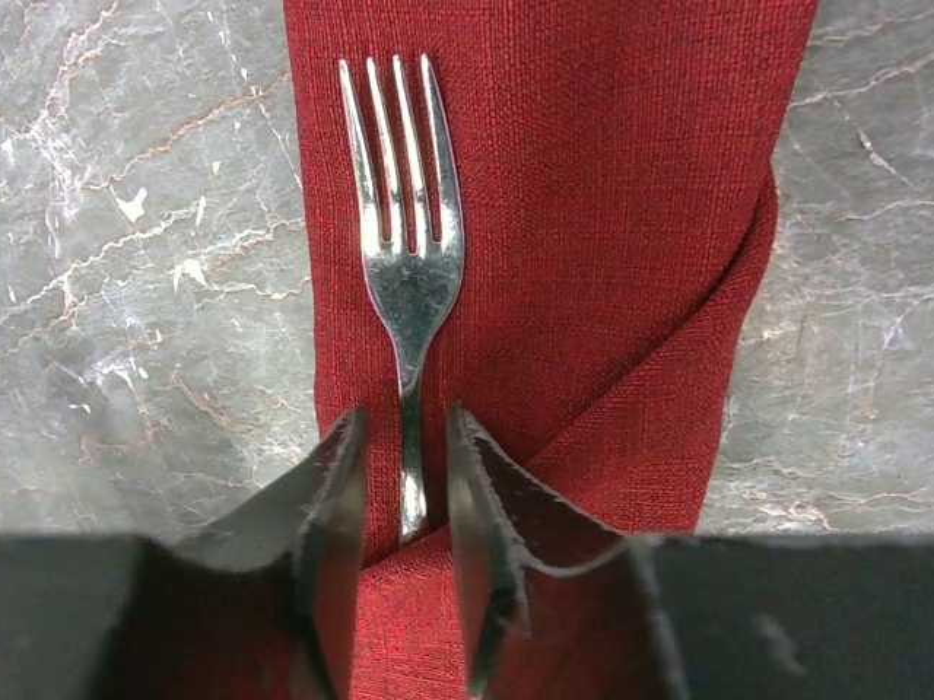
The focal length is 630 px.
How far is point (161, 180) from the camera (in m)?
0.170
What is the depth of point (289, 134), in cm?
15.4
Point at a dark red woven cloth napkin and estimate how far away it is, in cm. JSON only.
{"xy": [616, 98], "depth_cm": 11.2}
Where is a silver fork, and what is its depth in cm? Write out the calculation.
Pixel: (415, 276)
Endpoints: (373, 301), (458, 291)
Size in the image = √((458 − 373)² + (301 − 291)²) = 86 px
Real size ≈ 1.9 cm
Distance = focal length × real size / size in the image = 630 × 1.9 / 86 = 13.9 cm
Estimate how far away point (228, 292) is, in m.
0.176
